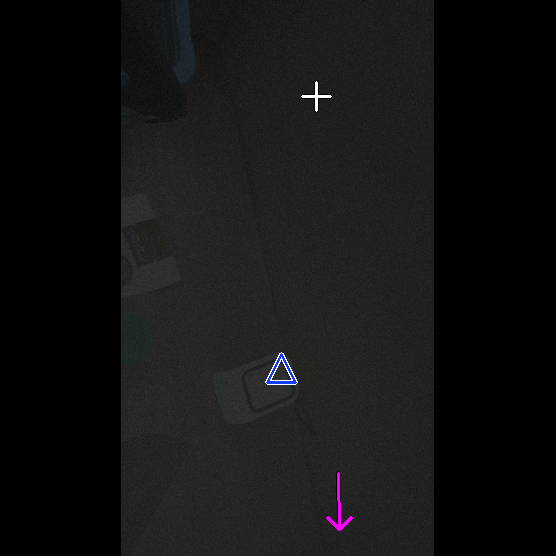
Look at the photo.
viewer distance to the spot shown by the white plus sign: 57.2 cm
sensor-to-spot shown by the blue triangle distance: 55.2 cm
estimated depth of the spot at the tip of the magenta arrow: 59.5 cm
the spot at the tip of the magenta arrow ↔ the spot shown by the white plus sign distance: 80.2 cm
